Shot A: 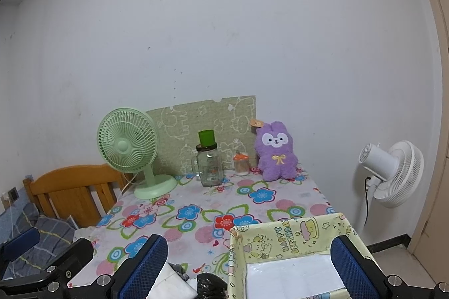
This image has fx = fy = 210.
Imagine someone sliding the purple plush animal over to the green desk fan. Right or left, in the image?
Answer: Left.
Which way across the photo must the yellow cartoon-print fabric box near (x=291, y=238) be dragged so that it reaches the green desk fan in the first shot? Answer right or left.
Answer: Left.
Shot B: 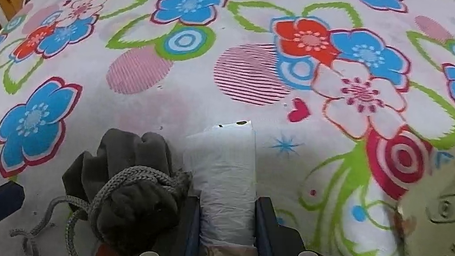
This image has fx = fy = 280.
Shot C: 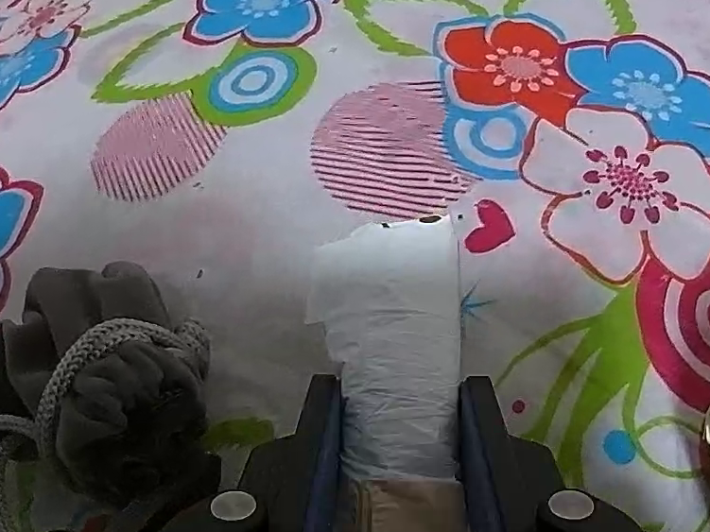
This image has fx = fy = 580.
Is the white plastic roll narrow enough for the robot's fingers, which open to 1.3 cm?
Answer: No.
